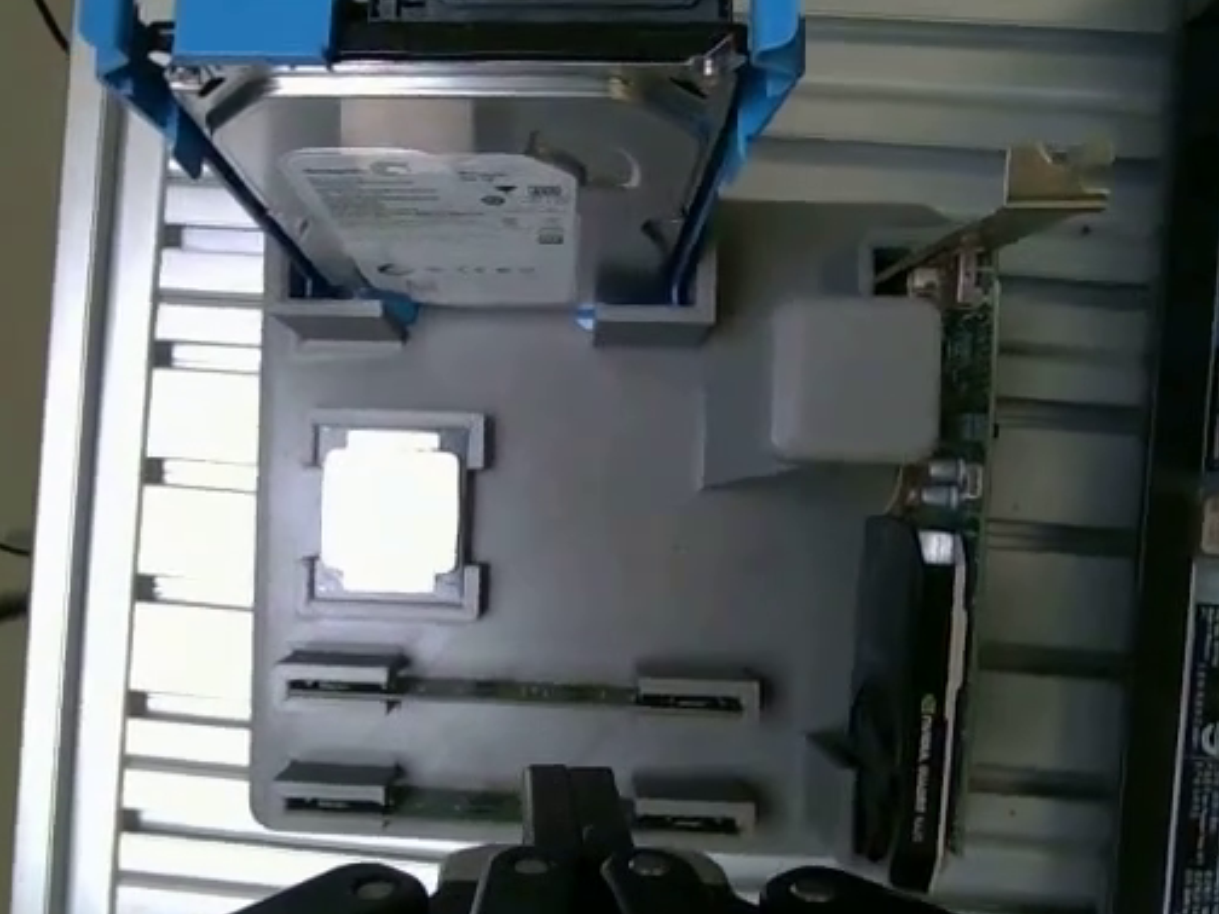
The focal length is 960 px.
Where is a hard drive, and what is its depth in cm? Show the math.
Position in the image: (443, 141)
Endpoints: (159, 124), (759, 130)
Span in the image = sqrt((759 - 159)^2 + (130 - 124)^2) = 600 px
Actual span: about 11.0 cm
Distance = focal length * actual span / span in the image = 960 * 11.0 / 600 = 17.6 cm
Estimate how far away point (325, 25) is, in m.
0.150
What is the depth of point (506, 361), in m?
0.301
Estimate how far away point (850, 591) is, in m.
0.296
